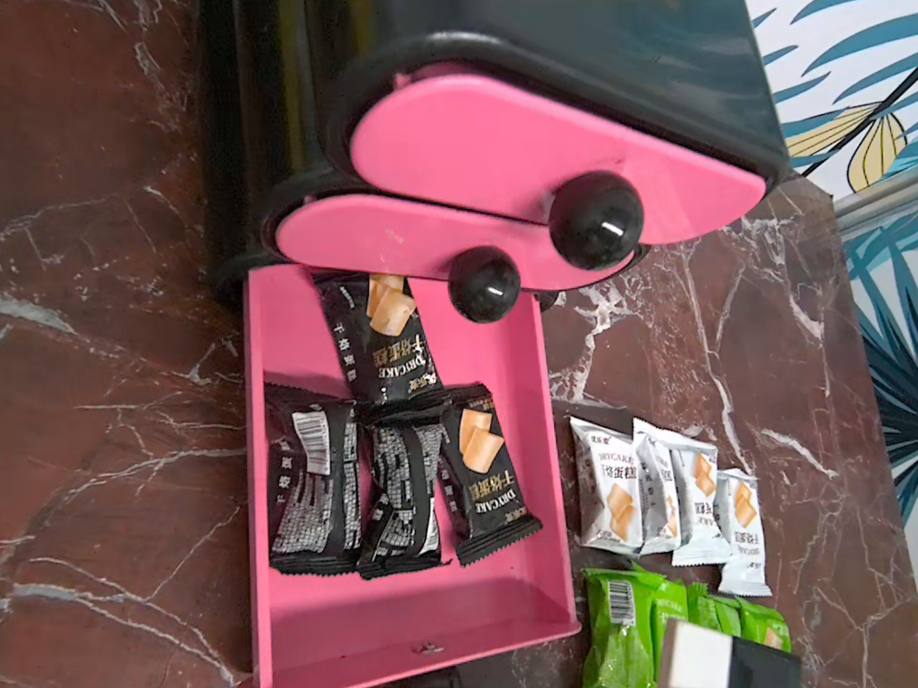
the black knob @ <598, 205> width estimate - 0.03 m
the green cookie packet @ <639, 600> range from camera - 0.35 m
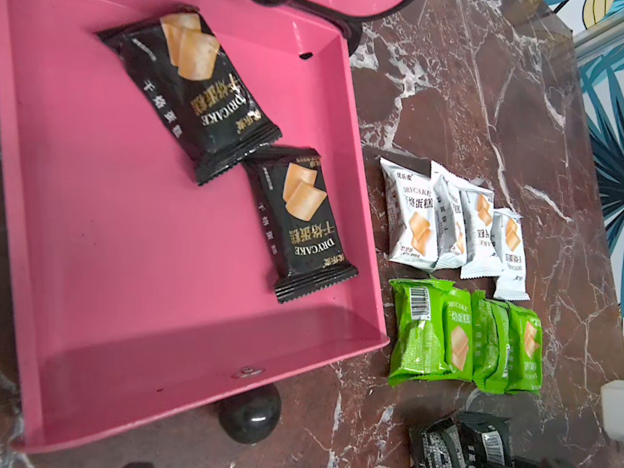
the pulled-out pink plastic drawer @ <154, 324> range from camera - 0.19 m
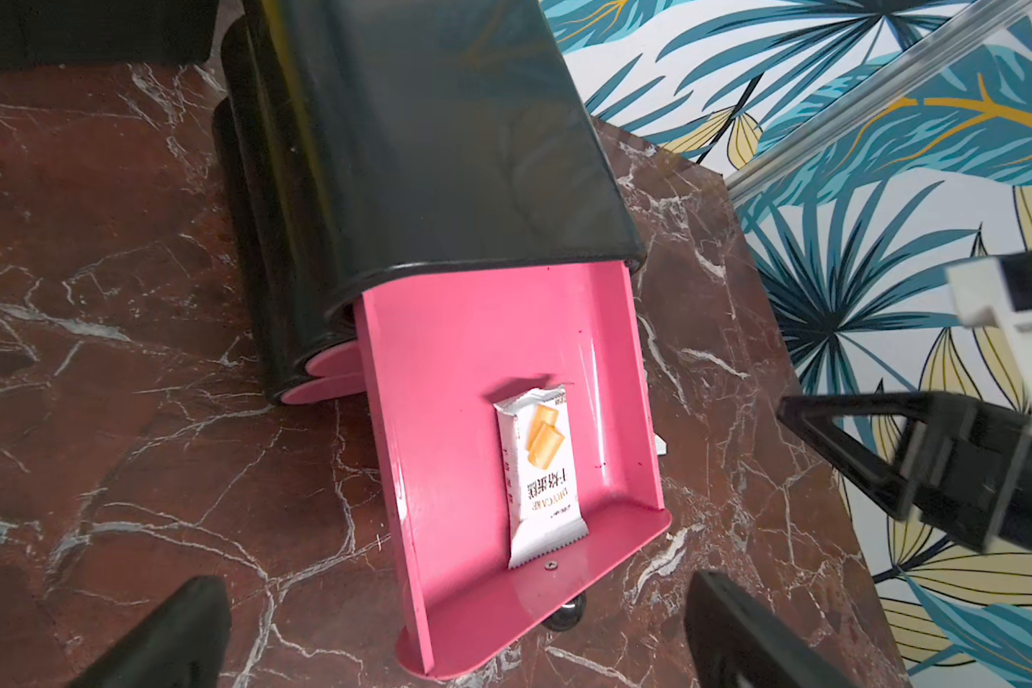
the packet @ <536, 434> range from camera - 0.26 m
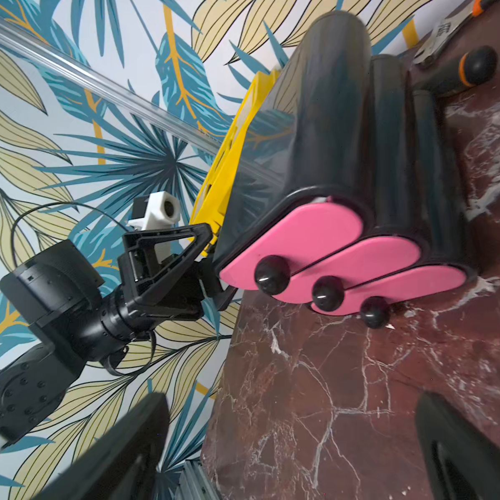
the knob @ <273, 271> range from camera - 0.22 m
